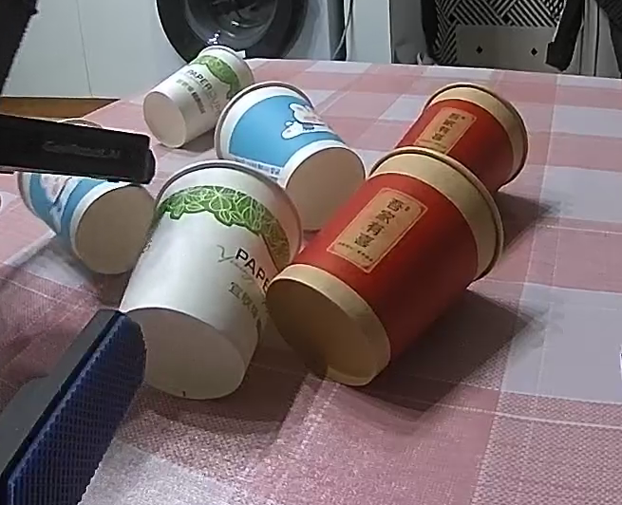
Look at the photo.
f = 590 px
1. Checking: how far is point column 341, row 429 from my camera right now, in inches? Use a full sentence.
The z-distance from the camera to point column 341, row 429 is 8.7 in.
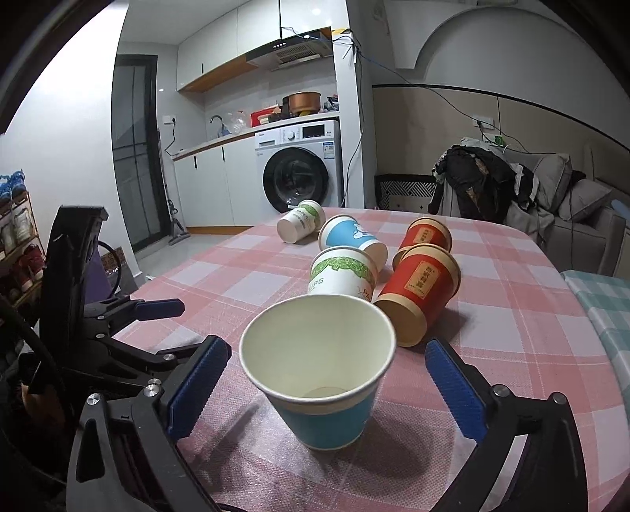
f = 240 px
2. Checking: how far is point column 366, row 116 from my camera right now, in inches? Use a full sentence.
The z-distance from the camera to point column 366, row 116 is 68.3 in.
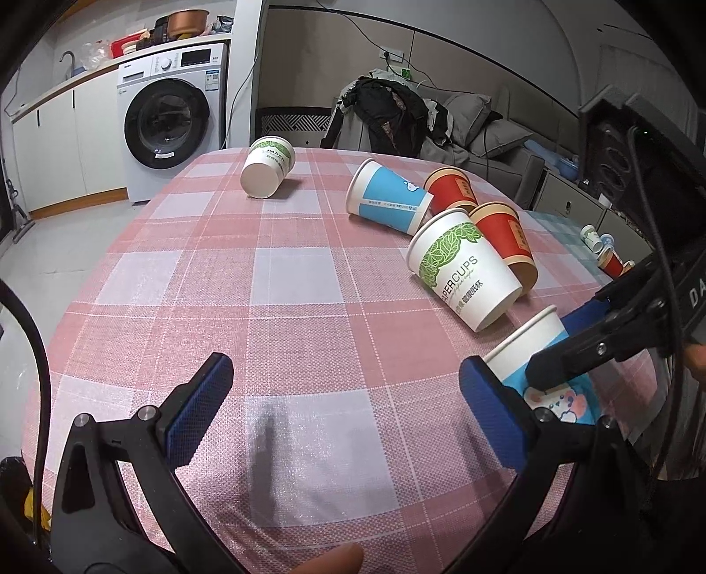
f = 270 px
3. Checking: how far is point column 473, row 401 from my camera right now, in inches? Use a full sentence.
The z-distance from the camera to point column 473, row 401 is 3.8 in.
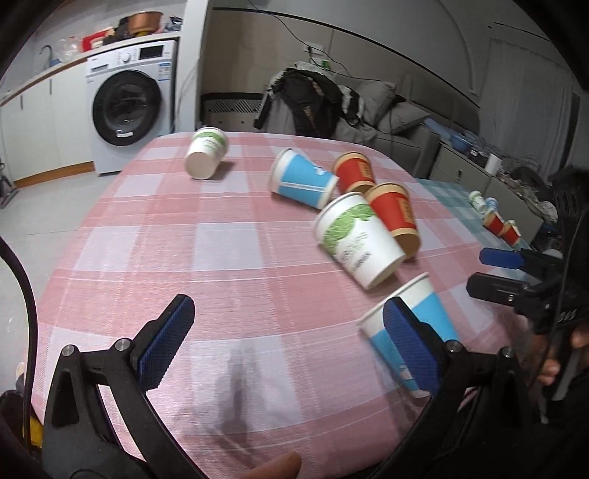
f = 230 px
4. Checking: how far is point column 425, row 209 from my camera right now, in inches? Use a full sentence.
The z-distance from the camera to point column 425, row 209 is 18.2 in.
